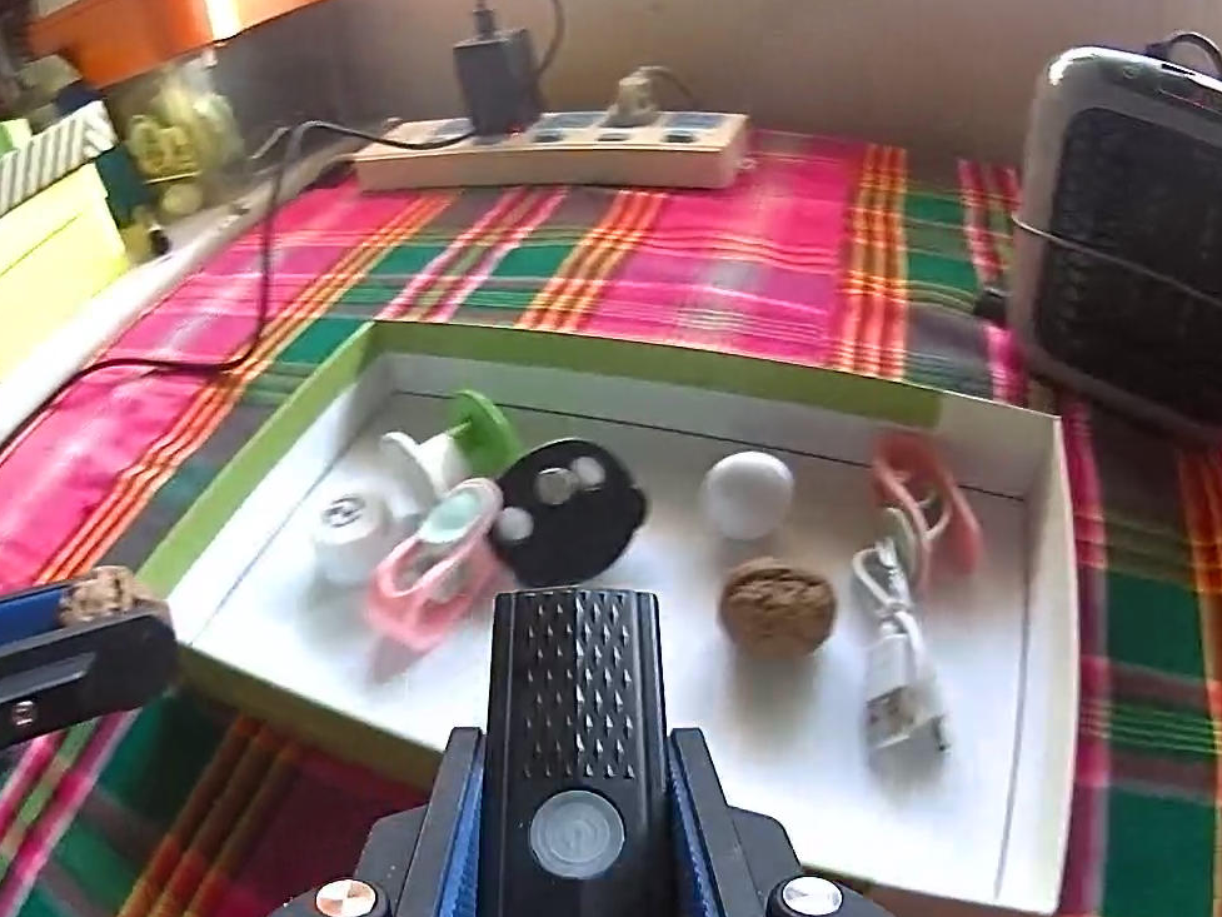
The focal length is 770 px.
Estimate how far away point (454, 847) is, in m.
0.088
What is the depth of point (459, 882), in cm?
8.4
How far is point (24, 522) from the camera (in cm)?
28.8
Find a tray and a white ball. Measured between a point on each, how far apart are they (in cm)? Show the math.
Tray: at (958, 833), depth ≈ 15.2 cm
White ball: at (749, 489), depth ≈ 20.5 cm
Offset across the image ≈ 9.1 cm
Depth offset = 20.5 − 15.2 = 5.3 cm
Distance = √(offset across the image² + depth offset²) = √(9.1² + 5.3²) = 10.5 cm
